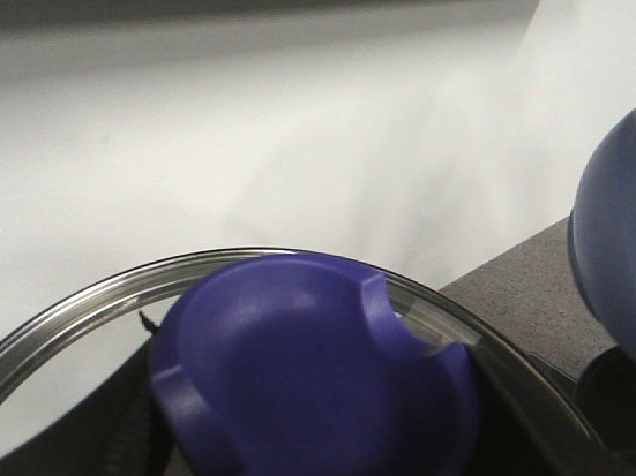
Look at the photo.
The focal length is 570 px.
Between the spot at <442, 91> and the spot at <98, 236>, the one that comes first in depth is the spot at <98, 236>.
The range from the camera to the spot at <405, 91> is 382 mm.
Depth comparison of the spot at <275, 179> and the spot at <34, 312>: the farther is the spot at <275, 179>.
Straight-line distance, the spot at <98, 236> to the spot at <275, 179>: 107 mm.
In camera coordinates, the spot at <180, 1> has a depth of 245 mm.
